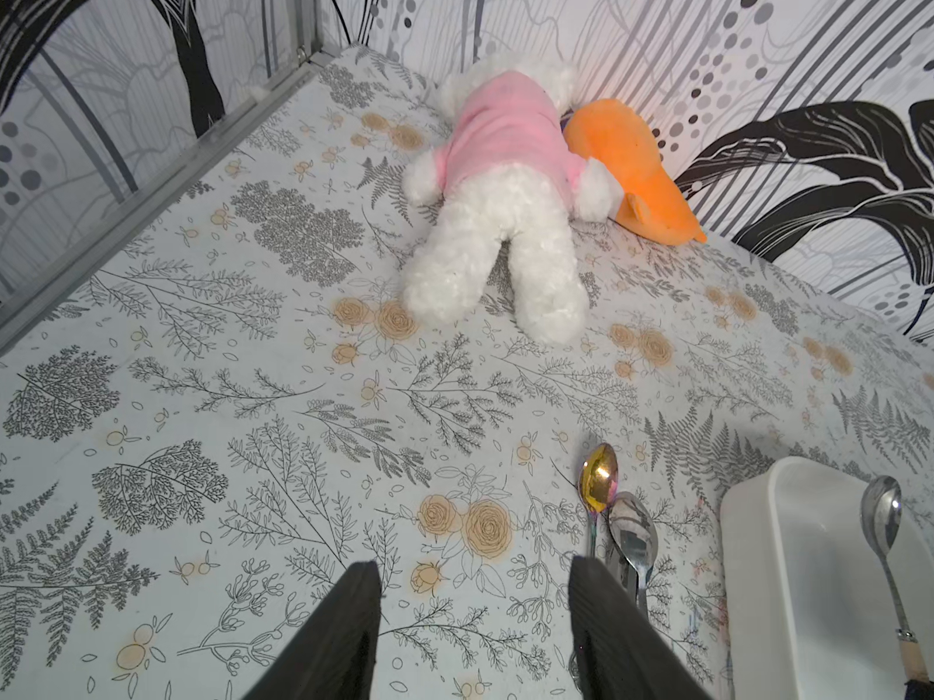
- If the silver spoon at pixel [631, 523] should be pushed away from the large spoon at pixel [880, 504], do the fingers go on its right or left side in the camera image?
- right
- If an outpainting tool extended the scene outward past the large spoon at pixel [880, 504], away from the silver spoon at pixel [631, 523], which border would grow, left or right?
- right
